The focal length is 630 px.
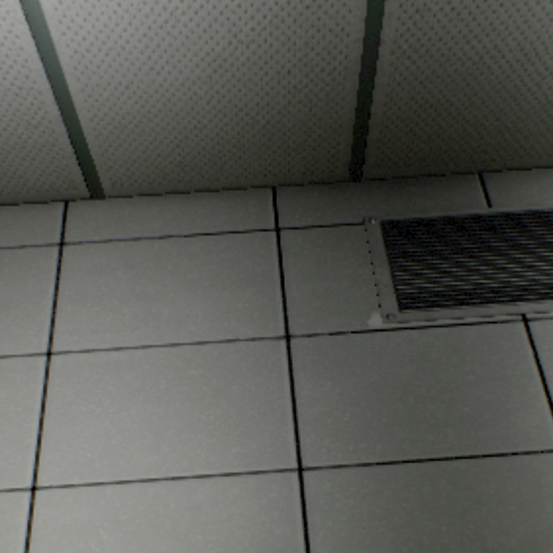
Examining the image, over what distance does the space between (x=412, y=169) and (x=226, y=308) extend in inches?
36.7

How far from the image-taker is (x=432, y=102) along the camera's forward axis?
2352mm

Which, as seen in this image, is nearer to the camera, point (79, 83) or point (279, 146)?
point (79, 83)

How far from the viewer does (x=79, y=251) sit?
2407 mm

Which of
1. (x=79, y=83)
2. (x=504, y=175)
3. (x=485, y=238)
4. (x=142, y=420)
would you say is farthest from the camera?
(x=504, y=175)

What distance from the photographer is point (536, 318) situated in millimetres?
2180

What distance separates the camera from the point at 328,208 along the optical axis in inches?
99.4

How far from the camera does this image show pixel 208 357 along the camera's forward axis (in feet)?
6.89

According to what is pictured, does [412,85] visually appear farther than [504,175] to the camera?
No

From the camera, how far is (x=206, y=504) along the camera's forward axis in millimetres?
1768

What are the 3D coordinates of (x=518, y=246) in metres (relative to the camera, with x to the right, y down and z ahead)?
(0.88, -0.09, 2.38)

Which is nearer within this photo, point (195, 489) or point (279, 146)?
point (195, 489)

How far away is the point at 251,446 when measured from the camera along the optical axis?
6.20 ft

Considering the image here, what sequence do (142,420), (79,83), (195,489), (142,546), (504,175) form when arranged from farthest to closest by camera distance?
1. (504,175)
2. (79,83)
3. (142,420)
4. (195,489)
5. (142,546)

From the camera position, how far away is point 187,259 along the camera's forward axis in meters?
2.37

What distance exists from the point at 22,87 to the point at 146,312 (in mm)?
806

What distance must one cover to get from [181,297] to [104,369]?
1.25 feet

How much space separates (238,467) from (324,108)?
1.27m

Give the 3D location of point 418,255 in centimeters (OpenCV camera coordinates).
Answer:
(52, -5, 236)

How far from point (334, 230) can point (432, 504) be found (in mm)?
1106

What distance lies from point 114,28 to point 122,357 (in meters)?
1.00

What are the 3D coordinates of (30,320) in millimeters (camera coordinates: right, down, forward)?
(-865, 168, 2210)

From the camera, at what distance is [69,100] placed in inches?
88.6
